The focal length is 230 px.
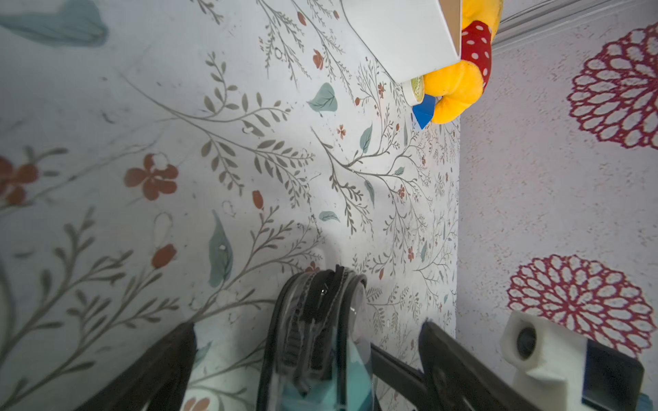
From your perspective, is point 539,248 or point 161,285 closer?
point 161,285

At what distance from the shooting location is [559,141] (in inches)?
17.69

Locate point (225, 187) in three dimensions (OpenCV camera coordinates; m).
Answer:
(-0.040, -0.007, 0.106)

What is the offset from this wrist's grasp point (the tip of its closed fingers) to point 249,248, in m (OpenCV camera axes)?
(-0.032, -0.030, 0.018)

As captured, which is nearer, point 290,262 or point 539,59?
point 290,262

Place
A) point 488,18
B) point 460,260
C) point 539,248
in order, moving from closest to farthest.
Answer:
point 488,18, point 539,248, point 460,260

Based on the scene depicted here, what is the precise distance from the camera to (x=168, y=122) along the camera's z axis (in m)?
0.09

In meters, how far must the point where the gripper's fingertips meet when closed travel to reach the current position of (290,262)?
0.04

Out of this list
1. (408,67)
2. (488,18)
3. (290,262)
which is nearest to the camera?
(290,262)

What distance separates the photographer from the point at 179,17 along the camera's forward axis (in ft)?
0.31

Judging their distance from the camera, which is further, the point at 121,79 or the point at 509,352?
the point at 509,352

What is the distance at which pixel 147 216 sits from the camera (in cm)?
8.4

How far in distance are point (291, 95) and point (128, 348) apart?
132mm

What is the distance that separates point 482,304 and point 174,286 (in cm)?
61.2

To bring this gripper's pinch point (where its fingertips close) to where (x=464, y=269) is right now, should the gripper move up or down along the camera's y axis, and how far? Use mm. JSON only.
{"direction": "down", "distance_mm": 92}

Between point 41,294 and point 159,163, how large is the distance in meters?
0.05

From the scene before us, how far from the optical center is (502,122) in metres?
0.51

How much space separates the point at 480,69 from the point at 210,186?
1.149 feet

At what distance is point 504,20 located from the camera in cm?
49.8

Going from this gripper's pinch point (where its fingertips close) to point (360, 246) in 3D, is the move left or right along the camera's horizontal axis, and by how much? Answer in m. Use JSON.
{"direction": "right", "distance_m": 0.039}

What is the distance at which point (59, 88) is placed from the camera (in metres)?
0.07

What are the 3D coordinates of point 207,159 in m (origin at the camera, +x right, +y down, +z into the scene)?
(-0.046, -0.018, 0.100)

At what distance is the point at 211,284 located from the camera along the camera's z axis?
3.91 inches

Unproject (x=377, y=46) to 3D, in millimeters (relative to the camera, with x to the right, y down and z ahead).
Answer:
(59, -137, 213)

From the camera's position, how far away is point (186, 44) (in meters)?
0.10

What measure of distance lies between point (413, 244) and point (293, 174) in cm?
21.1

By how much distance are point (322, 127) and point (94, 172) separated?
121mm
